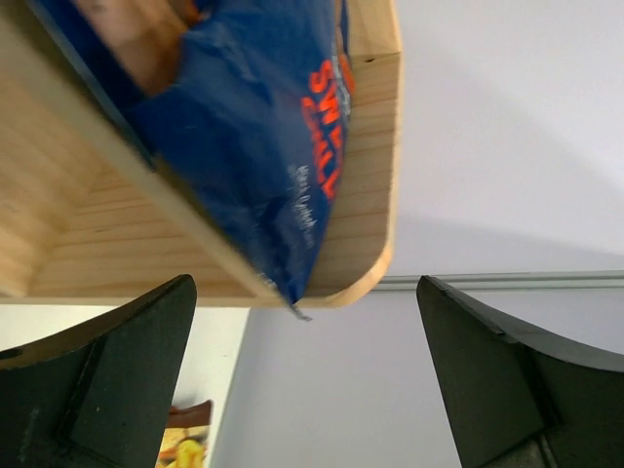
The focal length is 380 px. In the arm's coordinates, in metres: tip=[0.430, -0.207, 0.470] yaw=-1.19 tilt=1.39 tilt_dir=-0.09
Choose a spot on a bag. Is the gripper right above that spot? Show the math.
Bag: at (250, 124)
Spot straight below the gripper: (265, 287)
Error right in the picture: about -0.050 m
Error up in the picture: about 0.044 m
Picture right, in the arm's axes = (cos(yaw), sin(yaw)) = (cos(-1.19), sin(-1.19)) = (0.372, -0.928)
Picture up, in the arm's axes = (-sin(yaw), cos(yaw)) = (0.928, 0.372)
Move = error right * picture right + error up * picture up = -0.050 * (0.372, -0.928) + 0.044 * (0.928, 0.372) = (0.022, 0.063) m
Goal = tip + move = (0.430, -0.207) + (0.022, 0.063) = (0.452, -0.144) m
Distance to move = sqrt(0.022^2 + 0.063^2) = 0.067 m
Lined up (within 0.02 m)? 0.067 >= 0.02, so no
